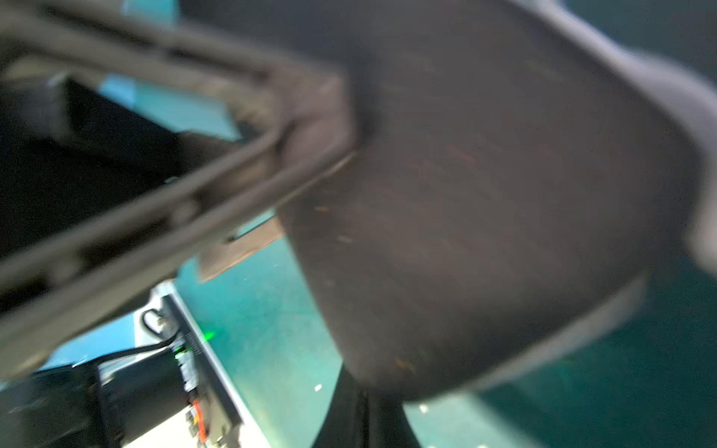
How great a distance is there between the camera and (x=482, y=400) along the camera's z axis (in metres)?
0.090

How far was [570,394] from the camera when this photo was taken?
7.4 cm

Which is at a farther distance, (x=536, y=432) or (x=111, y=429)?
(x=111, y=429)

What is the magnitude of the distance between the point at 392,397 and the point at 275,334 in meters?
0.127

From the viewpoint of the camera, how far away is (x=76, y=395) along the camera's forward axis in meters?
0.219

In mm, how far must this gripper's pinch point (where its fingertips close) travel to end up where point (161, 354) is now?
301

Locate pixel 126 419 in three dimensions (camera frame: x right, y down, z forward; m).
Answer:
(-0.212, 0.174, 0.231)

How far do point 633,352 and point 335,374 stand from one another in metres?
0.120

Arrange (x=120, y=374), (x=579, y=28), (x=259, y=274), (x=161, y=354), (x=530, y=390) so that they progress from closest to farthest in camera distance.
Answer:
(x=579, y=28) → (x=530, y=390) → (x=259, y=274) → (x=120, y=374) → (x=161, y=354)

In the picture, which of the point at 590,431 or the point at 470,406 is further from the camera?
the point at 470,406

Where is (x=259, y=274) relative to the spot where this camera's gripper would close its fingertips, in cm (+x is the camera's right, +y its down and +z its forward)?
(-7.0, -1.3, 8.4)

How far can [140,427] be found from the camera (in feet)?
0.782

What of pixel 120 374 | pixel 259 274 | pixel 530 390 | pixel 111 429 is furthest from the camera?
pixel 120 374

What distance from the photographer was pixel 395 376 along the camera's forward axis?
8.3cm

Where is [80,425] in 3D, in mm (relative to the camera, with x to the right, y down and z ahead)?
(-233, 164, 212)

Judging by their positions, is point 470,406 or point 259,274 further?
point 259,274

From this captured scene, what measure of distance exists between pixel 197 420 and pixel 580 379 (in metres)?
0.358

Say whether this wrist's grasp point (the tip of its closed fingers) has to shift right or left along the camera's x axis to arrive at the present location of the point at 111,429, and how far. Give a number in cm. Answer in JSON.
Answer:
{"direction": "left", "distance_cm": 21.6}

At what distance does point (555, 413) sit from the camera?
77 mm

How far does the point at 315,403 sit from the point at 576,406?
0.131 meters

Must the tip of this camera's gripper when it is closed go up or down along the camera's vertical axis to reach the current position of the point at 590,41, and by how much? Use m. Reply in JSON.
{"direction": "up", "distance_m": 0.089}

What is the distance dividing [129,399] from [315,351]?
22.9cm

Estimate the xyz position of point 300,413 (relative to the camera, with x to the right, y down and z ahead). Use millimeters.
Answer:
(-37, 120, 164)

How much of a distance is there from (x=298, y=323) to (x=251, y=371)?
89 millimetres

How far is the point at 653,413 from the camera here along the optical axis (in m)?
0.065

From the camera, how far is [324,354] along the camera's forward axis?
14.2 centimetres

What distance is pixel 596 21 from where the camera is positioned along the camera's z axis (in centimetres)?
5.9
